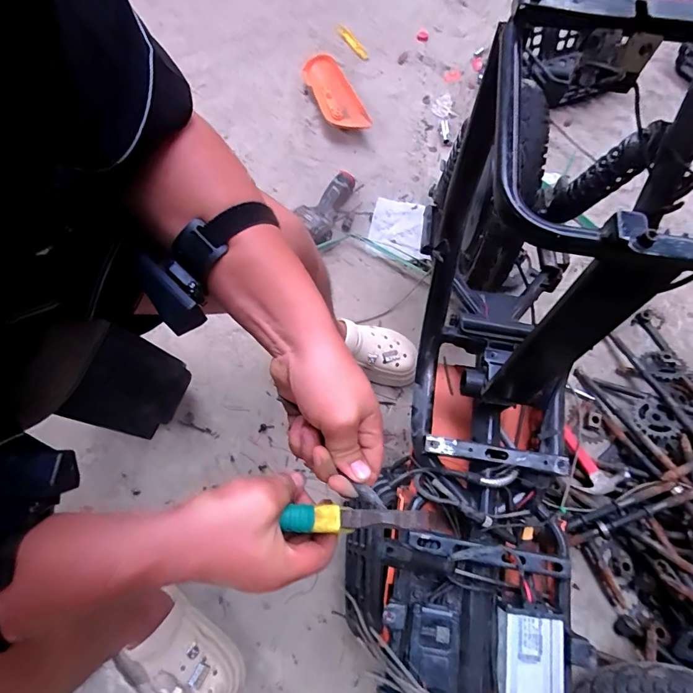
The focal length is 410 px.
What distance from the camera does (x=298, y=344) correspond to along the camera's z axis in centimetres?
31.3

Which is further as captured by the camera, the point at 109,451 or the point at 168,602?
the point at 109,451

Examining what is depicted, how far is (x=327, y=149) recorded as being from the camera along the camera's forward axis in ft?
3.78

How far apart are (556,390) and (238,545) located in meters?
0.50

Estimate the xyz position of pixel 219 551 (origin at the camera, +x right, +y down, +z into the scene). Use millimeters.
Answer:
(-86, 138, 278)

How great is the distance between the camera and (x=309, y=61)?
1.20m

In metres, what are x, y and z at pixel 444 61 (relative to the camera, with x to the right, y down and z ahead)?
(0.296, -0.860, 1.244)

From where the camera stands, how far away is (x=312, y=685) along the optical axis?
28.28 inches

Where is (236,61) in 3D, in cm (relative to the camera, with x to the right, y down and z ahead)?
(-34.8, -90.1, 130.7)

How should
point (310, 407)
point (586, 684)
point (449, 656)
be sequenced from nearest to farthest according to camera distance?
point (310, 407) < point (449, 656) < point (586, 684)

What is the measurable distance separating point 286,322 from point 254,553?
0.544ft

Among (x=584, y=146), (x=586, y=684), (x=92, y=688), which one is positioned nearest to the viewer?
(x=586, y=684)

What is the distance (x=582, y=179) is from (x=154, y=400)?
0.80 metres

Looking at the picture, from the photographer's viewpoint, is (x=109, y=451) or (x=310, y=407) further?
(x=109, y=451)

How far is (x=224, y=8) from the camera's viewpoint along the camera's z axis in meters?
1.41

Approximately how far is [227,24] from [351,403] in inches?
63.44

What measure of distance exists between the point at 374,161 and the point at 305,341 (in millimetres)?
982

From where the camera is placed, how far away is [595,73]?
16.32 inches

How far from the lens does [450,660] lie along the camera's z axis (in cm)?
48.0

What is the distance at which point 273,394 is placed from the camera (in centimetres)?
90.9

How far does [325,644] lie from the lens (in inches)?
29.01

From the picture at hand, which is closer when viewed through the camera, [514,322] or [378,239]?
[514,322]

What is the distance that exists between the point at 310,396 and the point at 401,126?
1.12 metres
